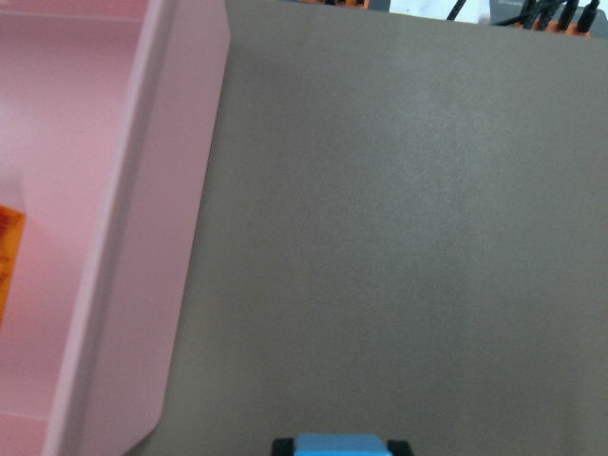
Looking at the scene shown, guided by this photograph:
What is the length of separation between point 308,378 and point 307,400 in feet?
0.03

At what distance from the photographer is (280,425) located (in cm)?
21.1

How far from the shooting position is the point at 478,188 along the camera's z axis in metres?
0.24

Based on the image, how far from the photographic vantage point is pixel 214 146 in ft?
0.83

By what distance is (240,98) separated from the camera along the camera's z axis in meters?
0.26

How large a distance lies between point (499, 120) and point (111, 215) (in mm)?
213

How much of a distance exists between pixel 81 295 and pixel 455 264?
0.17 meters

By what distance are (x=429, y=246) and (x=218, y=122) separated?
139 mm

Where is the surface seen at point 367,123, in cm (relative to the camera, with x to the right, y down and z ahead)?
(3.6, -5.9, 25.3)

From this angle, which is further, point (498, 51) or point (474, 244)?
point (498, 51)

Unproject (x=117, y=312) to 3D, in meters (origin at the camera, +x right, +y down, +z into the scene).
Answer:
(-0.062, 0.028, 0.145)

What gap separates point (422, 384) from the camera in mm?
213

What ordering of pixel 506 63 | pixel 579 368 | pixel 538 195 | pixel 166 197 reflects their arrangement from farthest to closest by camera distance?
pixel 506 63, pixel 538 195, pixel 579 368, pixel 166 197

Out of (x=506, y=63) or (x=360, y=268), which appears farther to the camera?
(x=506, y=63)

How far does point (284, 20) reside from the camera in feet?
0.90

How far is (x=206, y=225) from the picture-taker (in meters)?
0.24

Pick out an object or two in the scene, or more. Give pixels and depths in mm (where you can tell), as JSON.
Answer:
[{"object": "box wall", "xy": [180, 237], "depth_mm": 207}, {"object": "cube", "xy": [342, 445]}]

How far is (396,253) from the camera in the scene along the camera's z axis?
23.1cm
